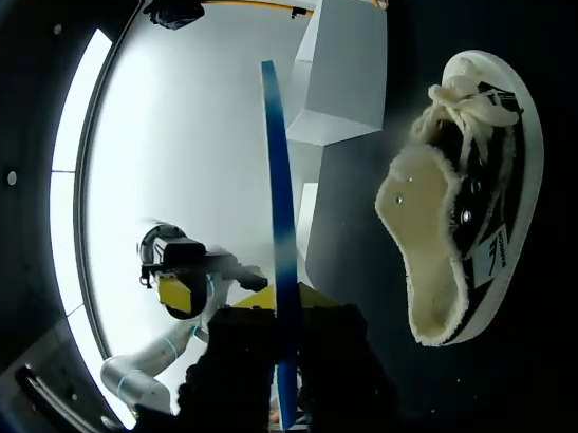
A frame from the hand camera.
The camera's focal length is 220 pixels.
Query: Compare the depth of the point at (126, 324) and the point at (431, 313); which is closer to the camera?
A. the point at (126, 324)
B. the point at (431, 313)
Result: B
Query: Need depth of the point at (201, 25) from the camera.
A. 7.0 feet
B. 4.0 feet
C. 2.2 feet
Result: B
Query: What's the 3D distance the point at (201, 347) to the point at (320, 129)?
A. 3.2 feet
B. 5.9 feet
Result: B
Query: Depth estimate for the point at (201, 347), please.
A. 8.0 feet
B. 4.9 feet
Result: B
